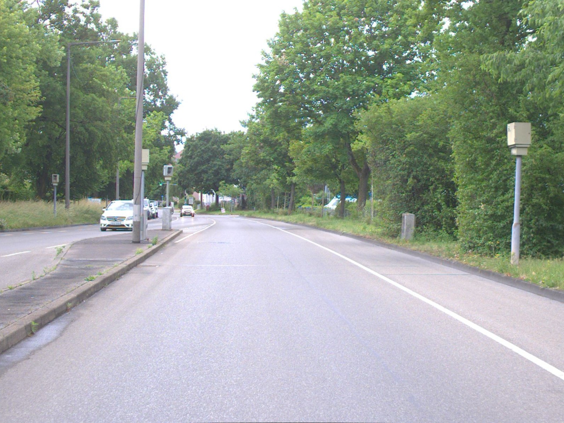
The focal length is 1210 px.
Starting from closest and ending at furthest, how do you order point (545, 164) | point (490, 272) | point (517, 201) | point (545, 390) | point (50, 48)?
point (545, 390), point (490, 272), point (545, 164), point (517, 201), point (50, 48)

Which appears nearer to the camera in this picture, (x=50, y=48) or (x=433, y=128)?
(x=433, y=128)

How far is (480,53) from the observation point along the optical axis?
89.1 ft

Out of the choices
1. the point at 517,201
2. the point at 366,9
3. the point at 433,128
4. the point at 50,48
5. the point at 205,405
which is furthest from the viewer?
the point at 366,9

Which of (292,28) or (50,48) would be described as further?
(292,28)

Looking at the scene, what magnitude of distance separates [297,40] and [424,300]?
169 feet

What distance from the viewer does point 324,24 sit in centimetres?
6619

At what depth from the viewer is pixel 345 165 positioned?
78.3 meters

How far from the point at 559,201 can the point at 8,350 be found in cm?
1860

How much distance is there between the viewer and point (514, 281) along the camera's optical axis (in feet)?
71.7

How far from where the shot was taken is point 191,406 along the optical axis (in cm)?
882

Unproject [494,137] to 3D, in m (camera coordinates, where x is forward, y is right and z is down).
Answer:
(28.94, 5.09, -1.76)

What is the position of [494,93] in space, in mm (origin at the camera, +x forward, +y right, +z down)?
(28213, 4965, -2736)

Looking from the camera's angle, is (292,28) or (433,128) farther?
(292,28)

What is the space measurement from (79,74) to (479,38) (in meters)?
51.4

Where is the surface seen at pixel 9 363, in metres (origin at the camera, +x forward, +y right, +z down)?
(10.94, -2.47, 1.37)

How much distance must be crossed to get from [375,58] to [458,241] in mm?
32862

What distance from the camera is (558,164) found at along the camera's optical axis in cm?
2637

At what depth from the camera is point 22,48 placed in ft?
196

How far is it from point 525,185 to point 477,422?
1921cm

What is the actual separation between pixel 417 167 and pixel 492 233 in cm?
1209

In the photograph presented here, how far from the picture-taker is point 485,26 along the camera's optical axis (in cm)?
2927

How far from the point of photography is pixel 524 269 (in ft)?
72.7
